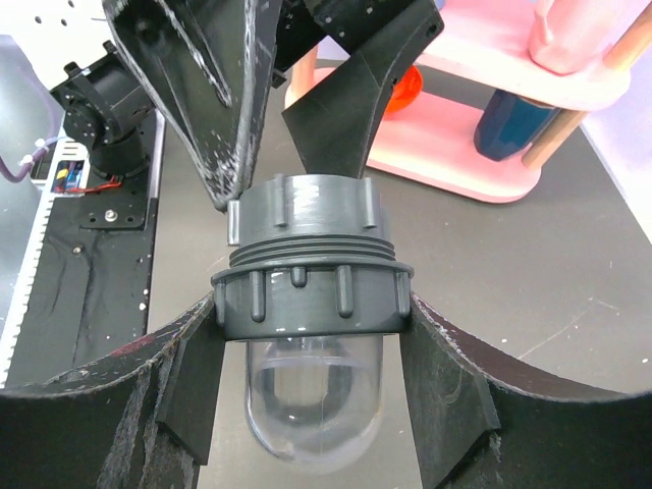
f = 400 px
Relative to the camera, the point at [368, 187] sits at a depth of 12.6 cm.
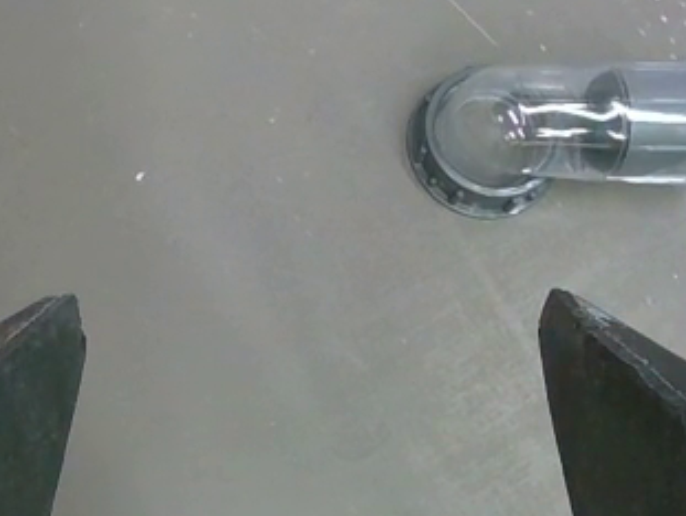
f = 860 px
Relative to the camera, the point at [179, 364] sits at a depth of 35.3 cm.
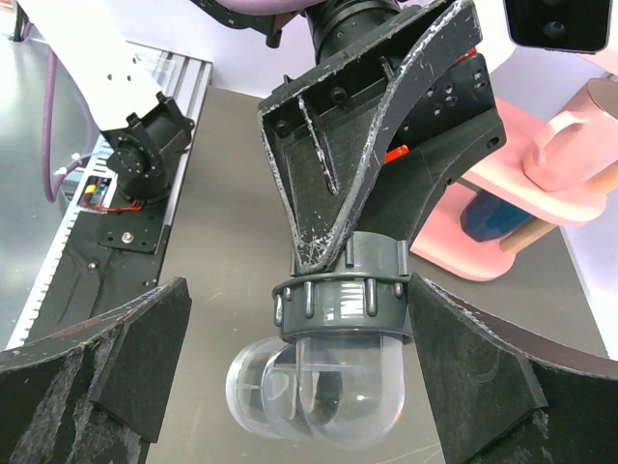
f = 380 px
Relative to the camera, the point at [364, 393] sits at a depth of 14.5 cm.
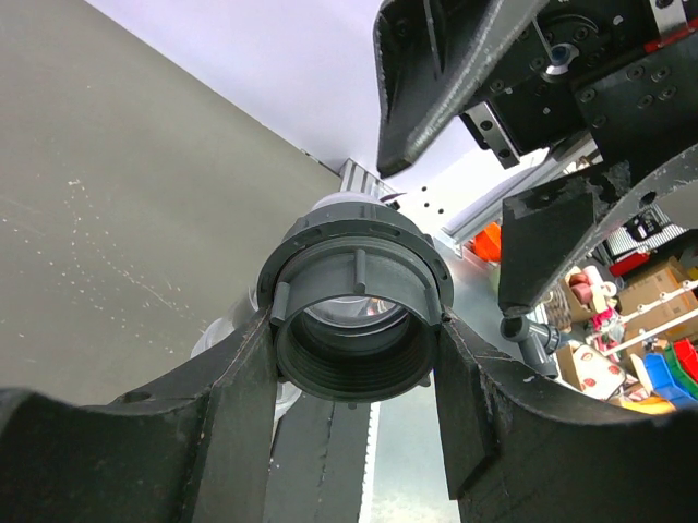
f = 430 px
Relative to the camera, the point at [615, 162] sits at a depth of 19.5 cm.
